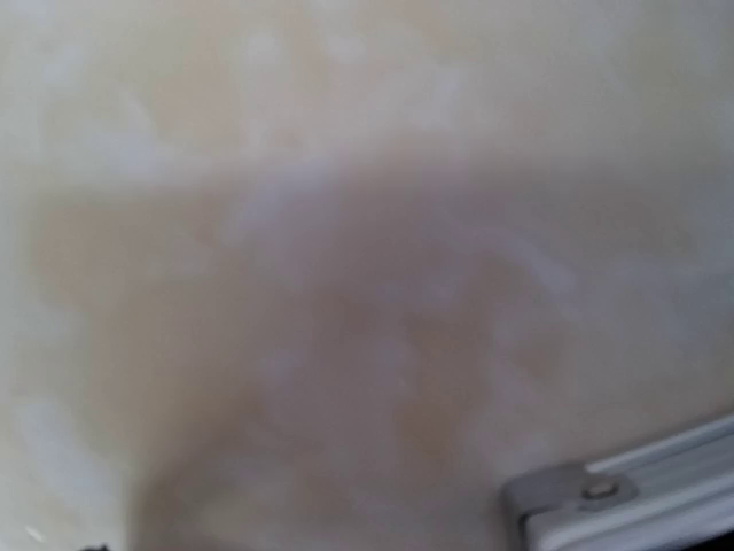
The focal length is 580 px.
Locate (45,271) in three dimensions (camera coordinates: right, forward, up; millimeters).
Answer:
(-58, 100, 1)

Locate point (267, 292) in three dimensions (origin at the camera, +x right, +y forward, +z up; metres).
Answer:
(-0.016, 0.099, -0.003)

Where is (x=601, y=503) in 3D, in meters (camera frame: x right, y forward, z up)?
(0.041, 0.092, -0.039)

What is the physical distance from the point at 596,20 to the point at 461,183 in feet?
0.135

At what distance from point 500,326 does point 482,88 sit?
0.042m

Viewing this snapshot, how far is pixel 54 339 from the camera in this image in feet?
0.327

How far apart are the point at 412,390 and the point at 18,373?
0.073 meters

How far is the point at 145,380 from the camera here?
0.327 ft

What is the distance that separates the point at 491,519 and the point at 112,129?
0.098 meters

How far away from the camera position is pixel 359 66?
9.9 cm

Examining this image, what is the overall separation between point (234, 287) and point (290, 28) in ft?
0.154

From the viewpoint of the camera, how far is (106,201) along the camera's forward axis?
0.327 ft

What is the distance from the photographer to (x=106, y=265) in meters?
0.100

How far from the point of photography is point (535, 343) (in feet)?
0.325

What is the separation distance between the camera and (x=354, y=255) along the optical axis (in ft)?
0.326

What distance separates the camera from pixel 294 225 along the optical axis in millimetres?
99

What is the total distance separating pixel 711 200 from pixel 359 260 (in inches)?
2.62

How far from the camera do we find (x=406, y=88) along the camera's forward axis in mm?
99
